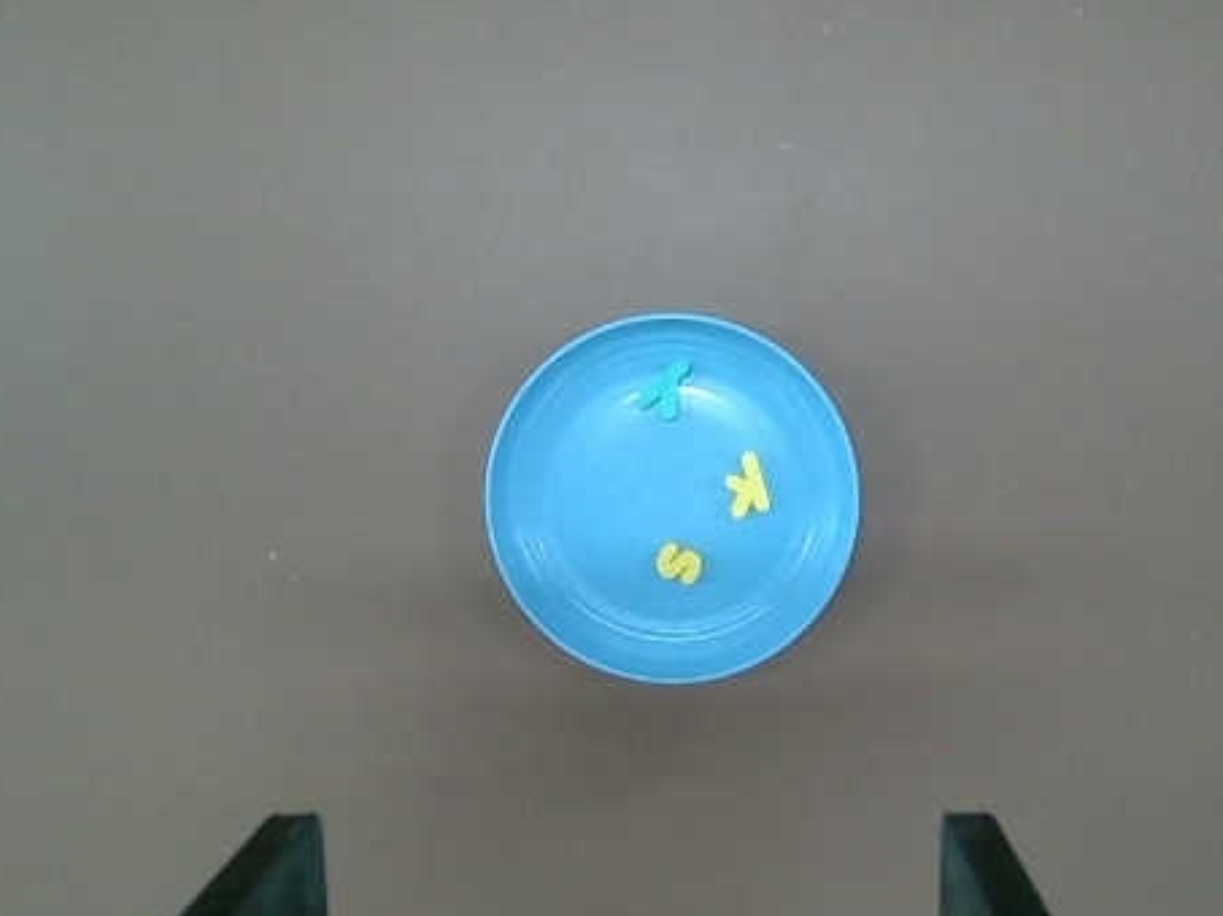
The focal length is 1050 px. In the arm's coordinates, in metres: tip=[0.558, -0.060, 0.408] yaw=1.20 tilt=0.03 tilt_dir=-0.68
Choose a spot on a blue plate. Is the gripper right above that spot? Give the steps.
Blue plate: at (673, 490)
Where the gripper would land: (691, 465)
Error right in the image: about -0.010 m
Error up in the image: about -0.013 m
Image right, in the arm's axes = (cos(yaw), sin(yaw)) = (cos(1.20), sin(1.20)) = (0.362, 0.932)
Image up, in the arm's axes = (-sin(yaw), cos(yaw)) = (-0.932, 0.362)
Move = error right * image right + error up * image up = -0.010 * (0.362, 0.932) + (-0.013) * (-0.932, 0.362) = (0.008, -0.014) m
Target = tip + move = (0.558, -0.060) + (0.008, -0.014) = (0.566, -0.074) m
Length of the move = sqrt(0.008^2 + (-0.014)^2) = 0.016 m
Lined up (within 0.02 m)? 0.016 < 0.02, so yes
